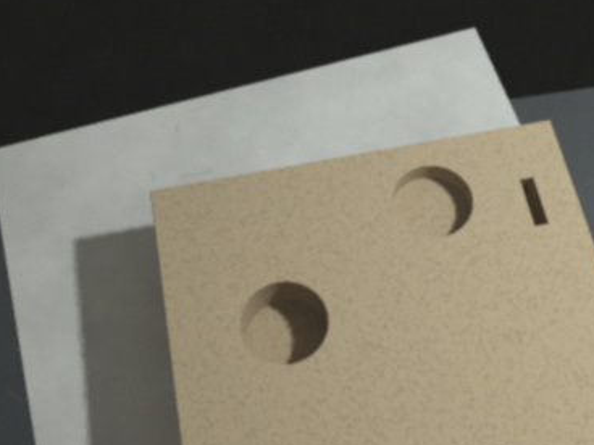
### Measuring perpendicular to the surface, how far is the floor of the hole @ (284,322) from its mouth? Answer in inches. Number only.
1

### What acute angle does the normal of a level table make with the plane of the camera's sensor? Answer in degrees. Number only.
63

